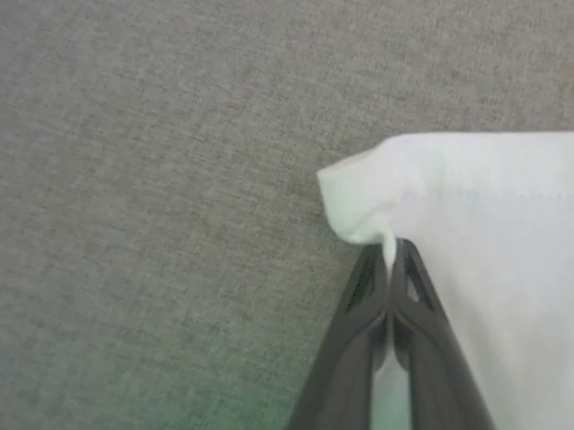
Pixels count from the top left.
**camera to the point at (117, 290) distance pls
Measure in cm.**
11.6 centimeters.

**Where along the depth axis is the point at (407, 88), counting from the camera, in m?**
0.117 meters.

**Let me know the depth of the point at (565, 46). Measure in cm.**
11.0 centimeters.

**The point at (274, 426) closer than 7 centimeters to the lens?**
No.

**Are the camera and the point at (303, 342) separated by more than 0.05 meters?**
Yes.

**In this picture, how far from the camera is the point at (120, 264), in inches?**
4.6 inches.

